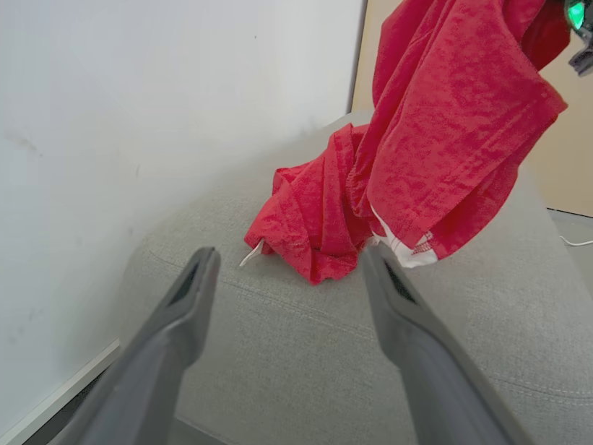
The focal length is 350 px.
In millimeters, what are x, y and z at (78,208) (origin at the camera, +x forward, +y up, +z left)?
(477, 20, 305)

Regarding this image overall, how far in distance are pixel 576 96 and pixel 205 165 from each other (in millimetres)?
1403

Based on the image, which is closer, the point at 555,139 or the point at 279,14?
the point at 279,14

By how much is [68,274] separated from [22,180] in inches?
5.97

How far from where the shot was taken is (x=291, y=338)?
34.5 centimetres

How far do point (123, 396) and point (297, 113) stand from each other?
1.128 m

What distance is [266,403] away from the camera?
0.366 m

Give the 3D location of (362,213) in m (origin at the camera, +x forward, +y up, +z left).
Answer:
(0.323, 0.008, -0.059)

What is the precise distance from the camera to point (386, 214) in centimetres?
26.8

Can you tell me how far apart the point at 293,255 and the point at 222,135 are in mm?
493

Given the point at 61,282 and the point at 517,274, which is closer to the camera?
the point at 517,274

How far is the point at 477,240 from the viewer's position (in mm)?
427

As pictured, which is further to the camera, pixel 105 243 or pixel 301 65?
pixel 301 65

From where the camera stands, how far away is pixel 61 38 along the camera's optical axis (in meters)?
0.402

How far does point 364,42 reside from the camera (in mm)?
1477

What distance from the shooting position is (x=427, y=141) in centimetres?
25.1

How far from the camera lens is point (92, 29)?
43.6 cm
